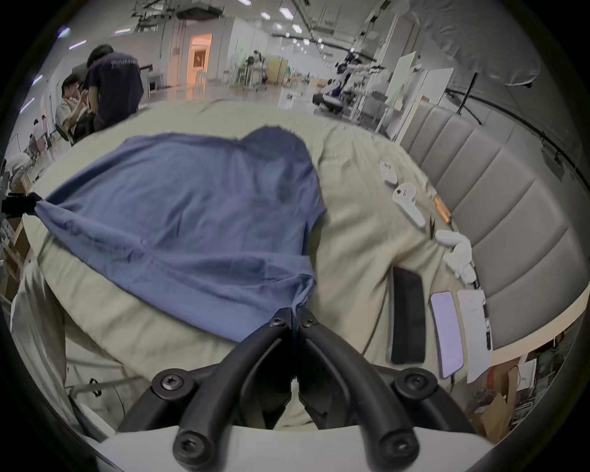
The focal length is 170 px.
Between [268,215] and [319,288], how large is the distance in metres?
0.135

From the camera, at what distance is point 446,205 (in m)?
0.477

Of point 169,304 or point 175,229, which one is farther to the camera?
point 175,229

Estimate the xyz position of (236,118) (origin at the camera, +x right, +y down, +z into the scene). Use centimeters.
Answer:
(-22.6, -45.5, 55.0)

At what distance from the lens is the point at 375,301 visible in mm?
218

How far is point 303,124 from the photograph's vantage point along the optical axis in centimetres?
62.3

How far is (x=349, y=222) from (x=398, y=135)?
344.5 cm

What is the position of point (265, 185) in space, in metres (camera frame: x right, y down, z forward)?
(-0.056, -0.096, 0.316)

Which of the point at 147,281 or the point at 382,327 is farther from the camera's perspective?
the point at 382,327

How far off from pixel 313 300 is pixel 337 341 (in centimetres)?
14.1

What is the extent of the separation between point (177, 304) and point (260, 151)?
1.176 feet

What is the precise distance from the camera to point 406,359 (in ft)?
0.552

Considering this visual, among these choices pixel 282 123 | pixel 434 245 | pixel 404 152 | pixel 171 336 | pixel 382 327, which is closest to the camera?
pixel 171 336

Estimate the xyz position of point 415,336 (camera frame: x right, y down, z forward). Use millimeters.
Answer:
(178, 149, 190)

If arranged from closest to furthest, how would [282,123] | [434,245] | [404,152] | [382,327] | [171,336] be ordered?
[171,336]
[382,327]
[434,245]
[282,123]
[404,152]

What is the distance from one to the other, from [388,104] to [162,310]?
4.113m

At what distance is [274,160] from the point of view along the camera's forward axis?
36.9cm

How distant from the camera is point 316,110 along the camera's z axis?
2.500 metres

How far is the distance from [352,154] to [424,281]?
448 millimetres

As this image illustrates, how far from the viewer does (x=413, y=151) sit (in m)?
0.700

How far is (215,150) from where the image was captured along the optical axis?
35.8 centimetres

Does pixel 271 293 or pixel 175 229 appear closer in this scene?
pixel 271 293

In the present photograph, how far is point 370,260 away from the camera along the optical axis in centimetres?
26.5
